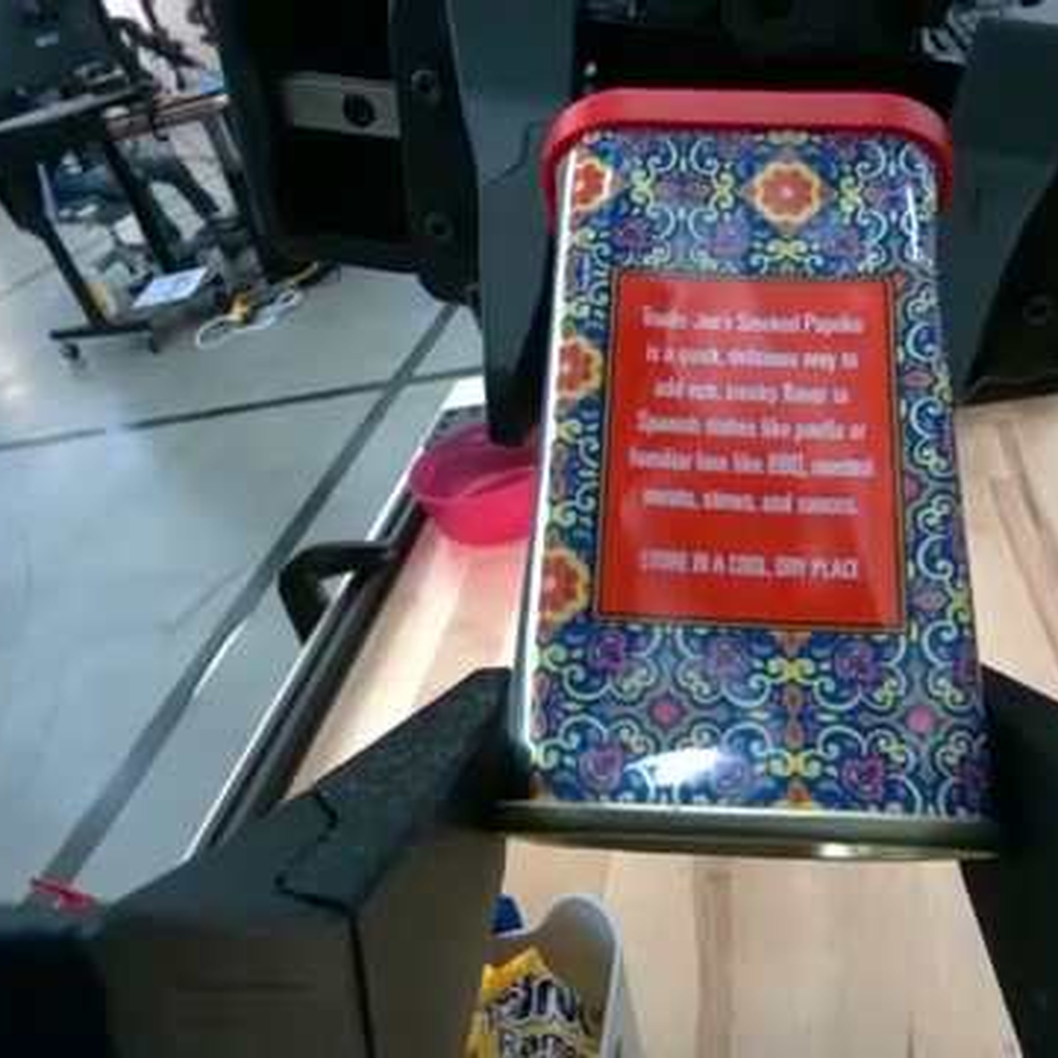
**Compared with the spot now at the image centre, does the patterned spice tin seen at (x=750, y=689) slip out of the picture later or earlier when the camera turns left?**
earlier

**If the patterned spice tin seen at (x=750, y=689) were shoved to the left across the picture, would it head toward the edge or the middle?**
the middle

